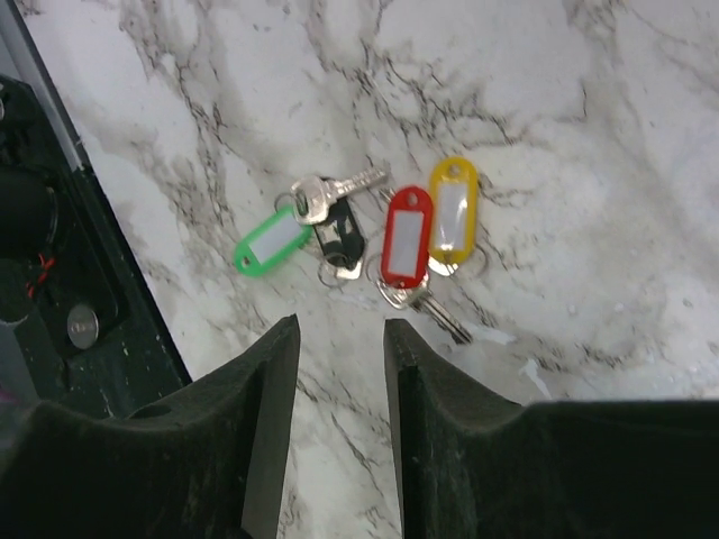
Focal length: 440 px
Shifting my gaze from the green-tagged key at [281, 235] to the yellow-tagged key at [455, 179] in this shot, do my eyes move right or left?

Right.

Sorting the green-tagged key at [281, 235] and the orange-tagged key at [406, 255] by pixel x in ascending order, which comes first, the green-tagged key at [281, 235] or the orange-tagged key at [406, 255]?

The green-tagged key.

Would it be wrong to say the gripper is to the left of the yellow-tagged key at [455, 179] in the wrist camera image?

No.

